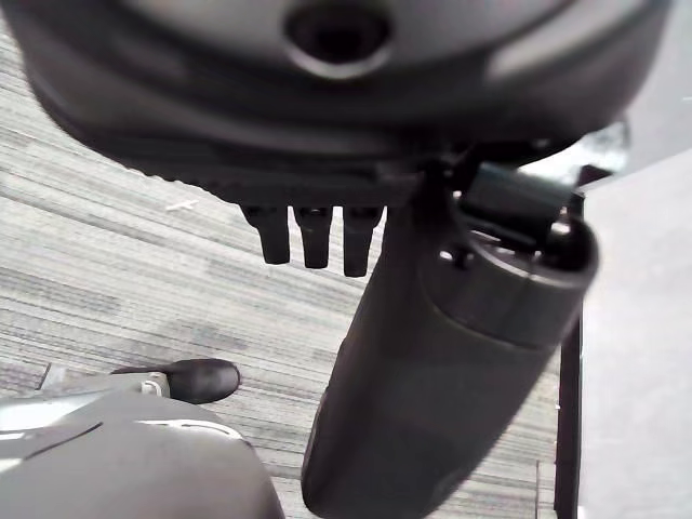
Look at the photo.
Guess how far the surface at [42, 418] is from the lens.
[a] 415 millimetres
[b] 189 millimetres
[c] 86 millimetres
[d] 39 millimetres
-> b
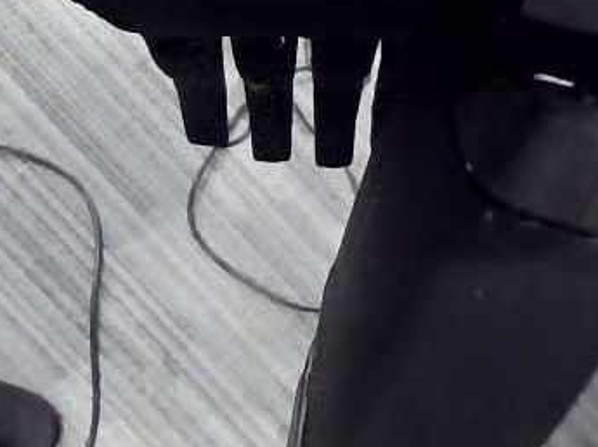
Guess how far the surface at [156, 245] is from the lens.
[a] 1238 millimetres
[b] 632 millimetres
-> b
